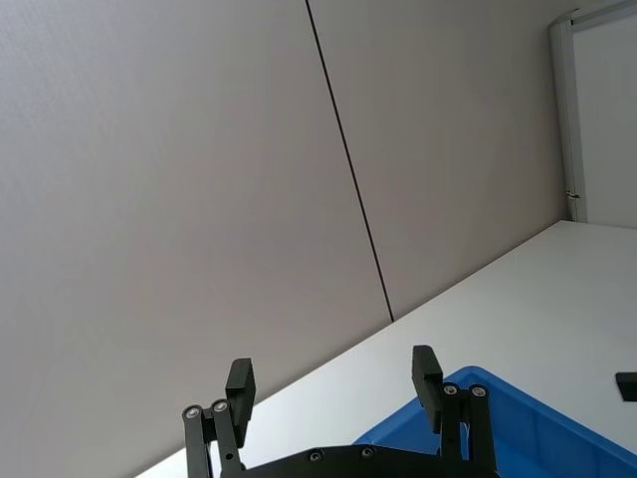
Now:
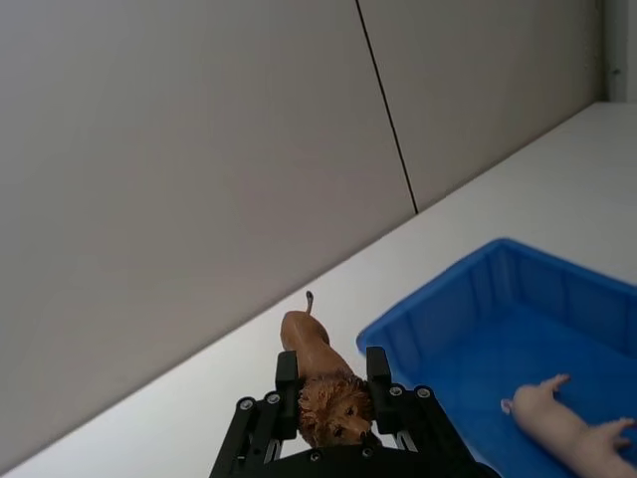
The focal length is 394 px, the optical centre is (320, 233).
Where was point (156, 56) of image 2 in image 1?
[148, 164]
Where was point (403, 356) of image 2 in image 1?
out of view
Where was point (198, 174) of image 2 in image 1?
[174, 276]
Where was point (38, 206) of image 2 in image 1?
[1, 303]
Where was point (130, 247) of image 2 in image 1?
[93, 348]
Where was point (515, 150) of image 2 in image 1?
[487, 262]
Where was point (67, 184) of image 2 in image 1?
[36, 281]
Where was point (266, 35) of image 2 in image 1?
[255, 150]
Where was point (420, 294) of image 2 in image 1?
[389, 426]
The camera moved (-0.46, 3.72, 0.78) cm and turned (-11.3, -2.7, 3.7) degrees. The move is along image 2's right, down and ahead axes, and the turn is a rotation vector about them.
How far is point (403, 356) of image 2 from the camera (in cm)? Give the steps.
In image 1: out of view, so can't triangulate
Depth ≈ 35.2 cm
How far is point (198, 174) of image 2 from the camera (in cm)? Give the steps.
In image 1: (174, 276)
Lens distortion: small
Corrected for the turn = (174, 276) rotated by (11.3, 2.7, -3.7) degrees = (196, 207)
Shift in y = 207 − 174 = 33 px
Pixels from centre = 207 − 233 = -26 px
Depth = (focal length × move down − pixels from centre × move ahead) ÷ shift = (394 × 3.72 − (-26) × 0.78) ÷ 33 = (1465.68 − (-20.28)) ÷ 33 = 1485.96 ÷ 33 = 45.0 cm
